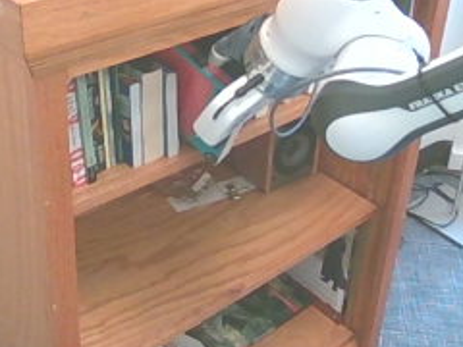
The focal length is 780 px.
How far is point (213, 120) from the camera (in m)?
0.898
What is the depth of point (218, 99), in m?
0.886
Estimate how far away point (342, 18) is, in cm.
79.3
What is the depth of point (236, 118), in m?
0.883
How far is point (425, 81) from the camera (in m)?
0.719
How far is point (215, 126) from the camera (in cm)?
90.0
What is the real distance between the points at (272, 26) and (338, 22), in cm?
9.0
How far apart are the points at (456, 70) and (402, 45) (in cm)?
11.9
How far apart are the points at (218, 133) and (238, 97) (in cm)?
5.8
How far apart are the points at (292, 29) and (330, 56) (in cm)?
5.8
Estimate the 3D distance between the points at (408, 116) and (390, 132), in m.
0.025
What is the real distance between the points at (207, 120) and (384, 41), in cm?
22.3
